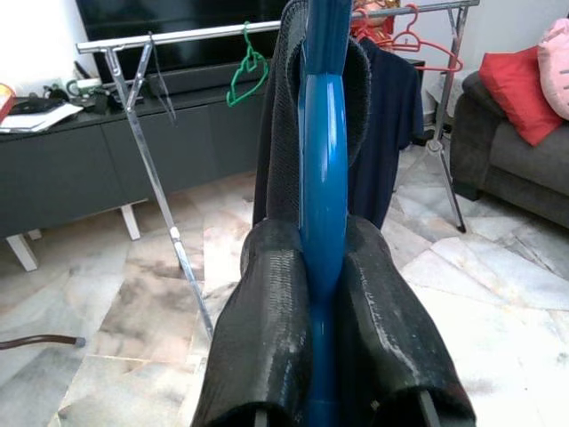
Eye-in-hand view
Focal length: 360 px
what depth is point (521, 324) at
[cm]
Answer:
That's 105.9 centimeters.
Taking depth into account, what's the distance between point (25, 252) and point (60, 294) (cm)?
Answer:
That's roughly 23.2 centimeters.
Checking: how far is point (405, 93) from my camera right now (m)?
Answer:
Roughly 1.019 meters from the viewpoint.
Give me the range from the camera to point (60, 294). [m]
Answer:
Looks like 1.218 meters.
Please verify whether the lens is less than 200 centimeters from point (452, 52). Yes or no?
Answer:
yes
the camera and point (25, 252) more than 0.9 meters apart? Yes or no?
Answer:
yes
